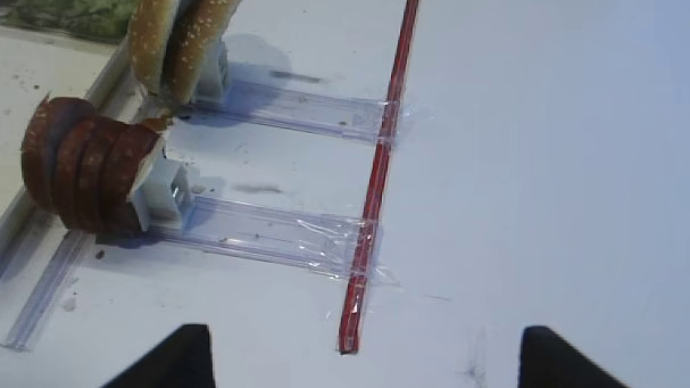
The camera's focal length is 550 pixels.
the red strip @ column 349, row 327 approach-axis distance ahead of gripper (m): 0.16
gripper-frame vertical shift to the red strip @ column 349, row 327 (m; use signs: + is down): 0.10
